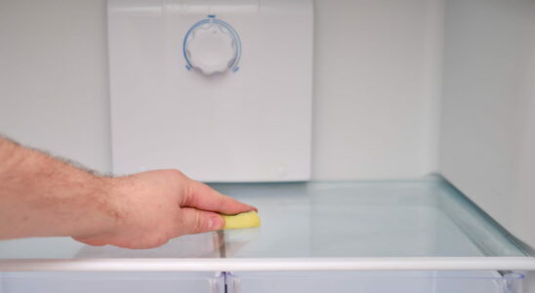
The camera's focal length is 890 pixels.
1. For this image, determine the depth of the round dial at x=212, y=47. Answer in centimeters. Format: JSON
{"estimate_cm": 94}
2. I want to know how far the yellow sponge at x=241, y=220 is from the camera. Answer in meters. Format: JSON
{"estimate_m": 0.86}
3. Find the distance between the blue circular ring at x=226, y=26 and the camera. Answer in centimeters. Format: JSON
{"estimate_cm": 95}
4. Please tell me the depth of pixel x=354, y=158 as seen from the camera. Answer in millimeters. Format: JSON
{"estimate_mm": 1031}
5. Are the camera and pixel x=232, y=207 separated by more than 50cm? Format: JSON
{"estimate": true}
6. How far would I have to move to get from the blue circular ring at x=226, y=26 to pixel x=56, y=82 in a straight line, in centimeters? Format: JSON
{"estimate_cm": 21}
